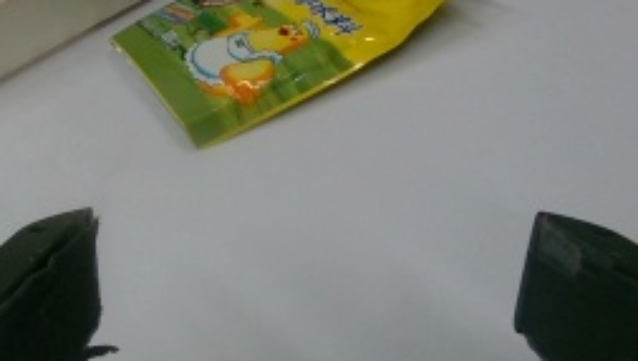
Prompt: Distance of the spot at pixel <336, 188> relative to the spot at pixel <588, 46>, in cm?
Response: My estimate is 16.9 cm.

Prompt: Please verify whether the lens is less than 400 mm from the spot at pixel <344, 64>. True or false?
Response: True.

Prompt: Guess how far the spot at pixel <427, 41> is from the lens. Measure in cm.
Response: Its depth is about 33.8 cm.

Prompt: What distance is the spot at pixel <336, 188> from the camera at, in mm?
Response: It's about 259 mm away.

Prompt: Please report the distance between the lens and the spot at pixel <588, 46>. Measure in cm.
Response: Close to 32.2 cm.

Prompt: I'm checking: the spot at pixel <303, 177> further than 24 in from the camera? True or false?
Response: False.

